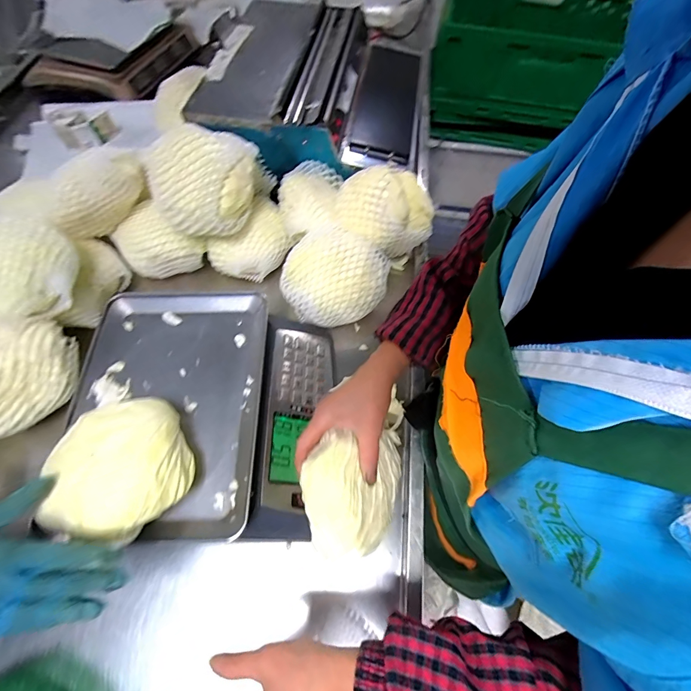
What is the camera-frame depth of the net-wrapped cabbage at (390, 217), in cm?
63.3
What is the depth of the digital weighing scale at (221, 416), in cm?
49.4
